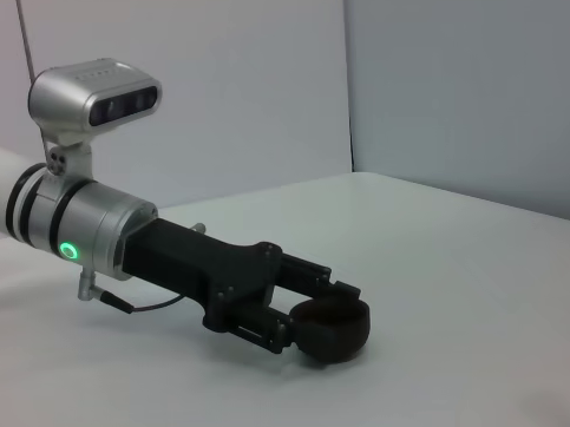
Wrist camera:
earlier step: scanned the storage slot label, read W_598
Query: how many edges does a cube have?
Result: A cube has 12 edges.
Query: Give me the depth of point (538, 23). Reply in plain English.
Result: Looks like 0.692 m.
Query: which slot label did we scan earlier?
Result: slot label W_598
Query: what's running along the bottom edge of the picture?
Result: It's a white tabletop.
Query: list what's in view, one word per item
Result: arm, gripper, camera, bowl, table, wall, cable
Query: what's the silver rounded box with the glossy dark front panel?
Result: a camera
